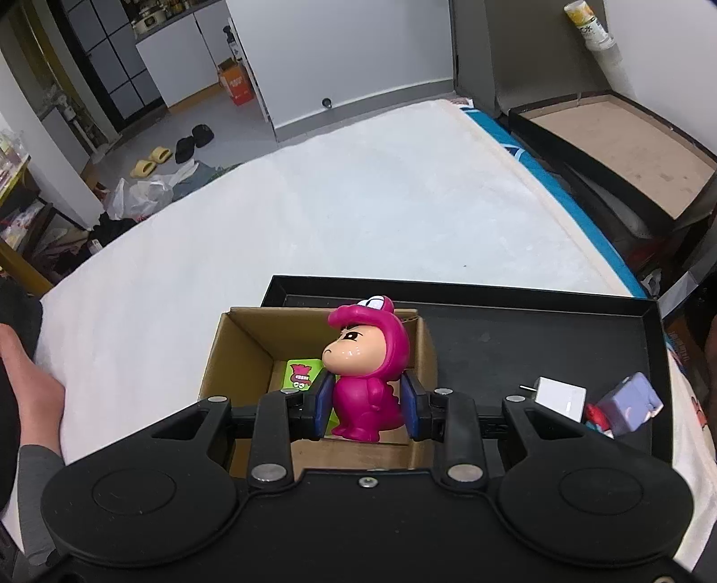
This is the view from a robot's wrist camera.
Camera-to-spot at <536, 348> range, in centimeters?
27.9 cm.
How much distance separates the camera from the spot at <148, 315>, in centimeters?
39.7 cm.
Please tell me the depth of the spot at <106, 159> as seen from the camera. (Unit: centimeters)
191.7 cm.
What's the distance to the spot at <121, 131> from the camera position, in centimeters?
216.1 cm.
what is distance of the spot at <575, 295> to the camera
(Unit: centimeters)
26.7 cm.
Calculate the distance from the spot at <148, 315> to the spot at <121, 131>. (Unit: centimeters)
304.9 cm.
Along the viewing direction, how far away is the spot at <505, 85>, in centimeters?
54.1 cm.
What's the distance from my viewpoint to the spot at <611, 72>, in centimeters?
49.0 cm.
